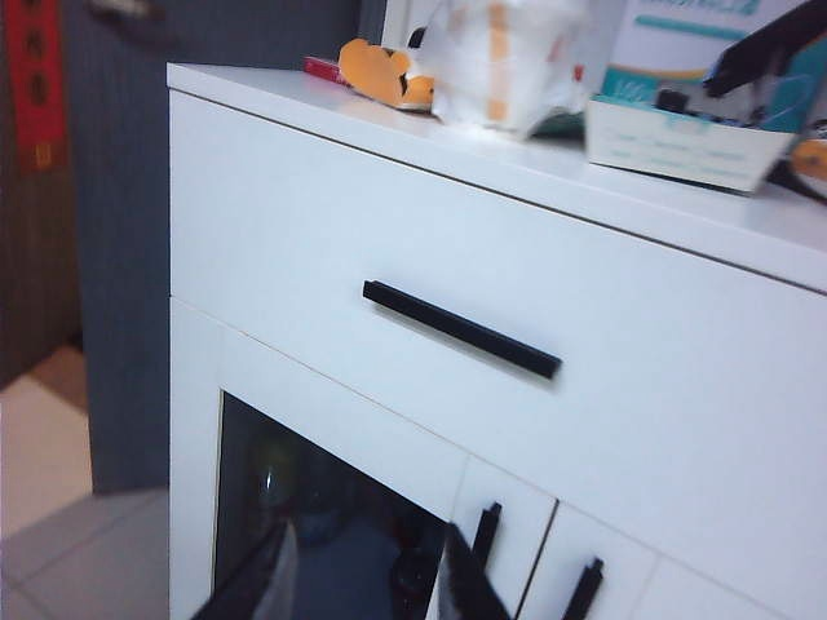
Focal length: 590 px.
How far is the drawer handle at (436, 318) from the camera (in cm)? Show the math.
True size ≈ 14.4 cm
Opposite edges: (364, 287), (556, 370)
Apparent size = √((556 - 364)² + (370 - 287)²) = 209 px
Depth = focal length × true size / apparent size = 590 × 14.4 / 209 = 40.7 cm
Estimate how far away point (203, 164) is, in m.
0.471
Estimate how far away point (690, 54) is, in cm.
70.2
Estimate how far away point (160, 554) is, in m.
1.378
